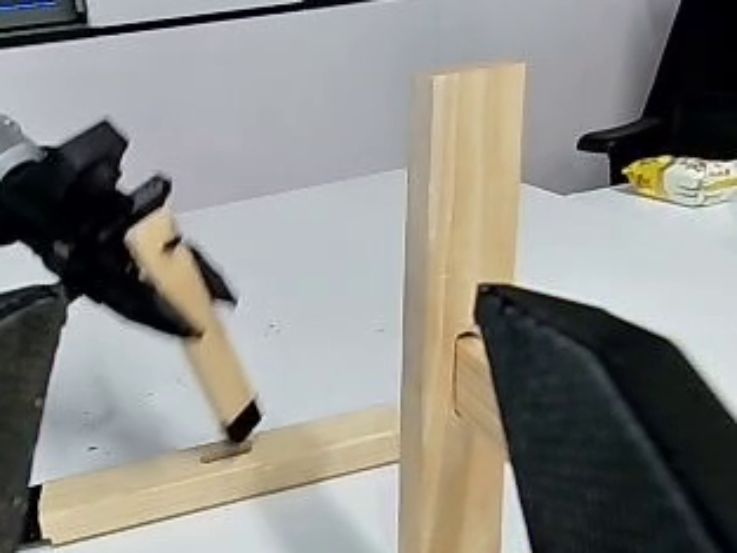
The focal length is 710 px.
The depth at pixel (443, 217) is 0.25 m.
The photo places pixel (627, 500) at a depth of 0.07 m.
In this image, the depth of pixel (283, 436) is roughly 0.42 m.
The camera's distance to the crossbar at (180, 304) comes out to 0.36 m.
The real-world distance between the crossbar at (180, 304) and pixel (203, 514) is approximately 0.12 m.
